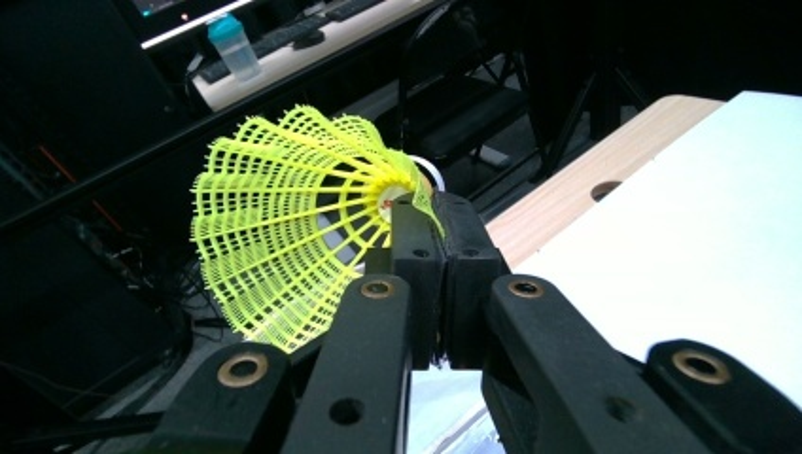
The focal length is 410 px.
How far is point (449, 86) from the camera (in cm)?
142.3
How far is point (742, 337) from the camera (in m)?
0.327
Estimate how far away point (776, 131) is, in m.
0.486
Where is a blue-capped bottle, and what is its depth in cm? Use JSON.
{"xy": [233, 48], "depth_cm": 108.9}
